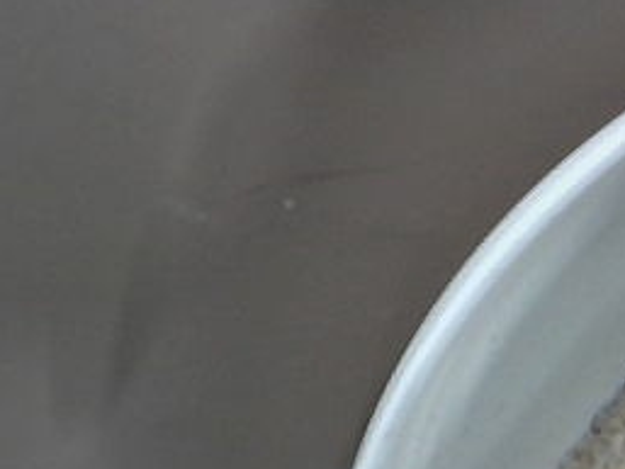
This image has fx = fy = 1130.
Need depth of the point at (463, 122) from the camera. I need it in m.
That's 0.180m.
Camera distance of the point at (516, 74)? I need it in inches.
7.1in from the camera.
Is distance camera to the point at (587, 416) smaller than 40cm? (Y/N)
Y
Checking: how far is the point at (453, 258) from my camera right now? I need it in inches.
The depth is 7.5in.
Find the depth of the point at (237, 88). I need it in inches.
It's roughly 6.7in from the lens.
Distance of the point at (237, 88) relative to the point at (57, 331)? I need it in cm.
About 4.8cm.
